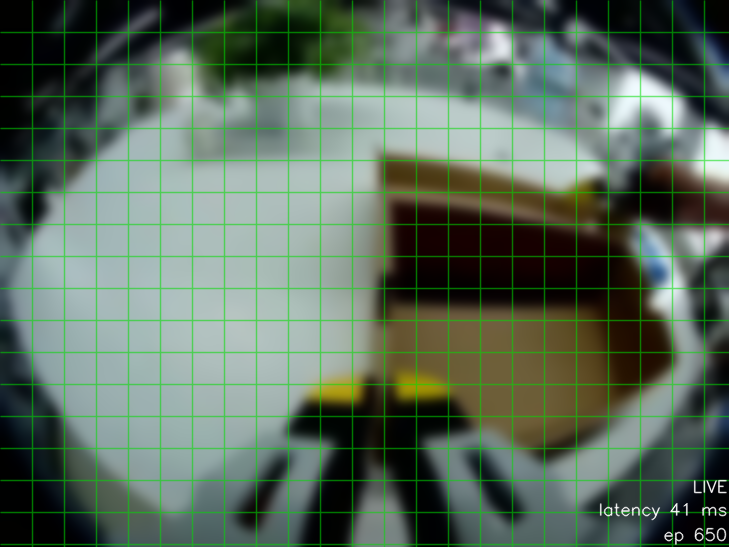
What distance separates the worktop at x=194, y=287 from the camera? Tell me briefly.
Roughly 21.4 centimeters from the viewpoint.
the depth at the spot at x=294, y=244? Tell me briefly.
Around 25.3 centimeters.
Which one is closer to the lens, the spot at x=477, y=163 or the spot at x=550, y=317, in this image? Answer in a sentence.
I'd say the spot at x=550, y=317.
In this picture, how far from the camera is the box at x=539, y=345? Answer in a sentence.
I'd say 18.2 centimeters.
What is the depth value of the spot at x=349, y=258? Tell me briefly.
Around 24.5 centimeters.
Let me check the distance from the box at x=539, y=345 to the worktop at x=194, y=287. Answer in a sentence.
It comes to 33.7 centimeters.
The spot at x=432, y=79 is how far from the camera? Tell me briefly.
Depth: 154.5 centimeters.
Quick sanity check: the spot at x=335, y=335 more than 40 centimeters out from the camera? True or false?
False.
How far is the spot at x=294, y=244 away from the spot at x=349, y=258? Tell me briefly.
Approximately 6.1 centimeters.
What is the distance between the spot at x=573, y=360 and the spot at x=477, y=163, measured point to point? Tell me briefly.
Somewhere around 36.5 centimeters.
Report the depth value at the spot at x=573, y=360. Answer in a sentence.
Its depth is about 17.0 centimeters.
